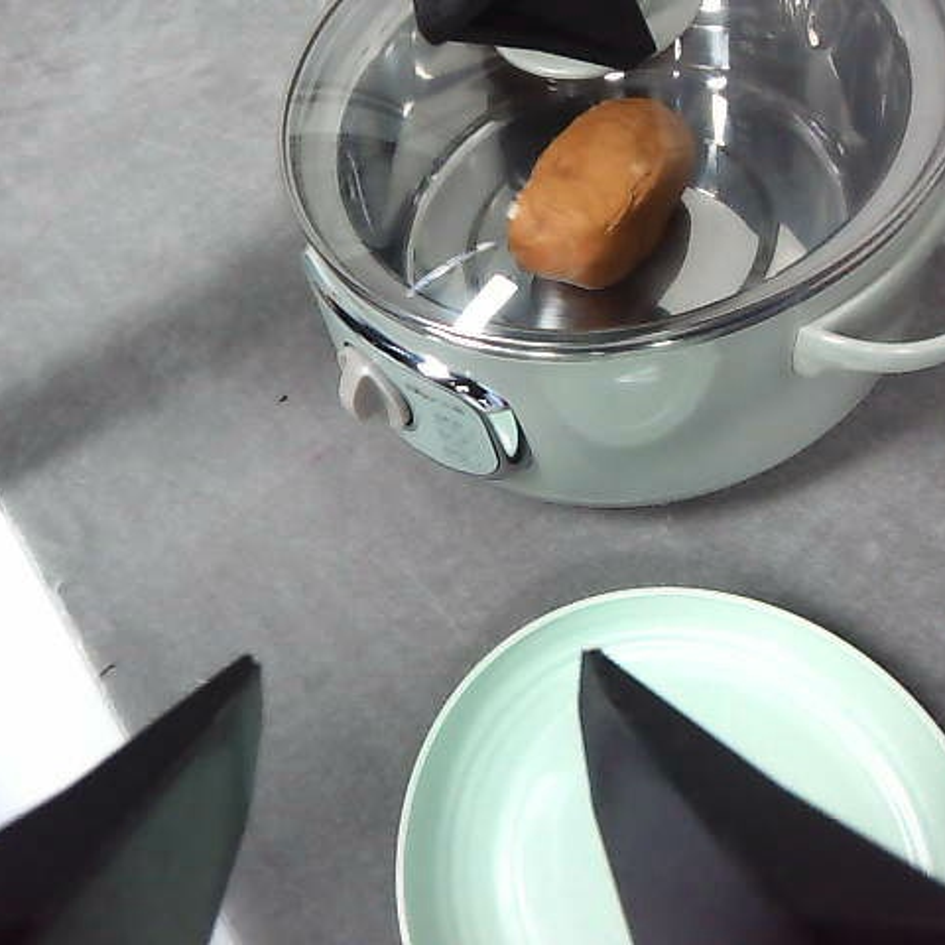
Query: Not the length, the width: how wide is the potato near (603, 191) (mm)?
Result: ~61mm.
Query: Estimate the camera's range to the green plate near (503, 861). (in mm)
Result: ~338mm.
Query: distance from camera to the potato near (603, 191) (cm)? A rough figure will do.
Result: ~35cm.
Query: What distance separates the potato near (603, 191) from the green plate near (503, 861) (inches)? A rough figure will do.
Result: ~10in.
